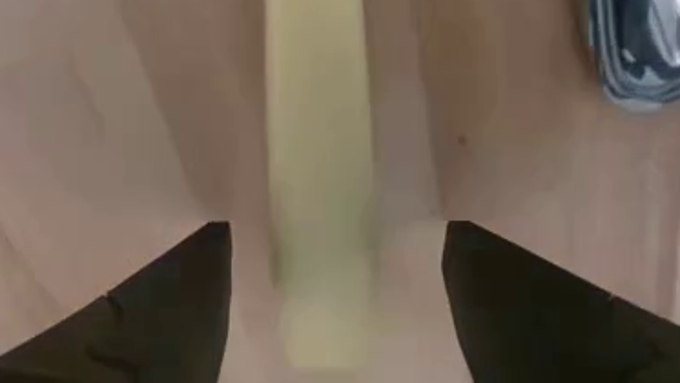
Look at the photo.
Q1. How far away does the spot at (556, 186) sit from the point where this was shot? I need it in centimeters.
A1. Approximately 10.9 cm.

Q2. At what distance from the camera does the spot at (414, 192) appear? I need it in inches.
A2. Approximately 4.3 in.

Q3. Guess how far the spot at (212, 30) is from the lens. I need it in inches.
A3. Approximately 3.6 in.

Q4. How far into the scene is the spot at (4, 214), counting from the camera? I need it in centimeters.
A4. Approximately 10.9 cm.

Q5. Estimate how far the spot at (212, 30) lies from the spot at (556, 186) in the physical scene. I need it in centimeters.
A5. Approximately 6.6 cm.

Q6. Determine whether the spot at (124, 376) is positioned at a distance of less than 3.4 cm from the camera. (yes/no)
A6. No.

